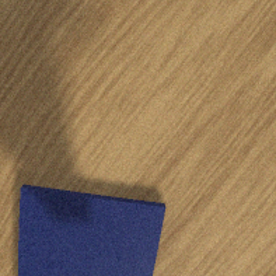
Can you estimate how far the tile located at column 84, row 244 is from pixel column 122, row 10?
(A) 8.0 inches
(B) 15.7 inches
(C) 4.1 inches
(D) 30.9 inches
=> C
Roughly how far is pixel column 39, row 87 from pixel column 185, row 79 in the actual scene?
(A) 5.1 inches
(B) 3.5 inches
(C) 7.3 inches
(D) 2.4 inches
=> D
Tell me the distance from the viewpoint to the tile located at column 84, row 244.
(A) 1.3 inches
(B) 6.0 inches
(C) 12.9 inches
(D) 2.8 inches
=> B
Guess how far pixel column 256, row 70 is from the lens.
(A) 3.3 inches
(B) 5.8 inches
=> B
